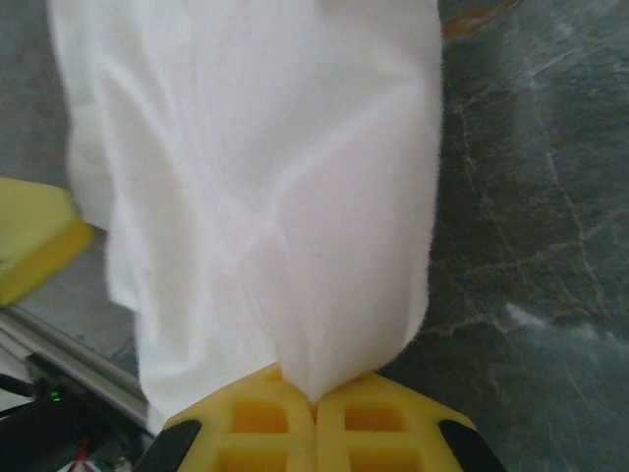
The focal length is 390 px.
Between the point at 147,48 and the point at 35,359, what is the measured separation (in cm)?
37.8

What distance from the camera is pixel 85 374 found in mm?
335

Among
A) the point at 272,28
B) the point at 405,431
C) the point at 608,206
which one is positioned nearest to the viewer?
the point at 405,431

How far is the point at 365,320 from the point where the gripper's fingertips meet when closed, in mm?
19

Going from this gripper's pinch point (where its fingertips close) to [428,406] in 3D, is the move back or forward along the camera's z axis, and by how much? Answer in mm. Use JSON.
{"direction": "back", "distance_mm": 26}

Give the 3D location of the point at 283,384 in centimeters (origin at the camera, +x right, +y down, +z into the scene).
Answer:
(-0.7, 3.0, 7.7)

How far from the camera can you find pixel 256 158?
124mm

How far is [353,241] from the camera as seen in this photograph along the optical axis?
0.09 meters

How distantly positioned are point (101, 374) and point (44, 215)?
0.17 metres

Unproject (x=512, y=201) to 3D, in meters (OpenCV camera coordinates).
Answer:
(0.053, -0.009, 0.105)

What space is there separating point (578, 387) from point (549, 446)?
0.02 metres

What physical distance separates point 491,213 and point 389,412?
2.55 inches

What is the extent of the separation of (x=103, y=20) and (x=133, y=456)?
1.011 ft

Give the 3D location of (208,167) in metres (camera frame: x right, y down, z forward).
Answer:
(-0.041, -0.024, 0.142)

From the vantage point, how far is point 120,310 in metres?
0.26

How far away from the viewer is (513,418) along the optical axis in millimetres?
120

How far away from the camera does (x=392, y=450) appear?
58 millimetres

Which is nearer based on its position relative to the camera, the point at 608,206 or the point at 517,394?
the point at 608,206

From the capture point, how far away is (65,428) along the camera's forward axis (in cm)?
32.2

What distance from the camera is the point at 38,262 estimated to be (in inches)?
8.43

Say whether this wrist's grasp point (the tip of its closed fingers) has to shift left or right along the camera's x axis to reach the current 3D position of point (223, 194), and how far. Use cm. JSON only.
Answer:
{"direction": "left", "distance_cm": 3.5}

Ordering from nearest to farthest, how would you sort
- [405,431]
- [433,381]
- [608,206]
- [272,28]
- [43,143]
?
[405,431] < [608,206] < [272,28] < [433,381] < [43,143]

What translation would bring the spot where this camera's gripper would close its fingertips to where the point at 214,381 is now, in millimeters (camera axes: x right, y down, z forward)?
(-41, 23, 56)

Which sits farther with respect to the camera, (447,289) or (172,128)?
(172,128)

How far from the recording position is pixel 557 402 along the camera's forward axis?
0.365 feet

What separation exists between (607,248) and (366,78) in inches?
2.92
